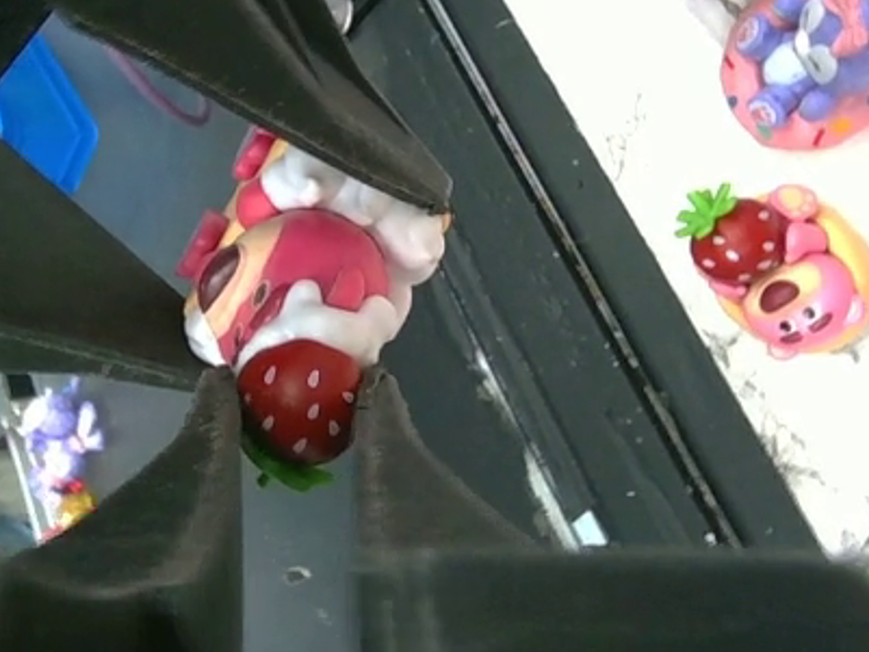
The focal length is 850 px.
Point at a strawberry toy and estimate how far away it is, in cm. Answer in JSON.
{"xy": [300, 388], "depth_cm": 12.8}
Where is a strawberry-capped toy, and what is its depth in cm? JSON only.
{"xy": [805, 302], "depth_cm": 28.6}
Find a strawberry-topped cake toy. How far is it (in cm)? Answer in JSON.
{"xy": [308, 265], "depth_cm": 14.1}
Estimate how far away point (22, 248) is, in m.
0.159
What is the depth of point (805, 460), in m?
0.322
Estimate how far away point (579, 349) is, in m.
0.388
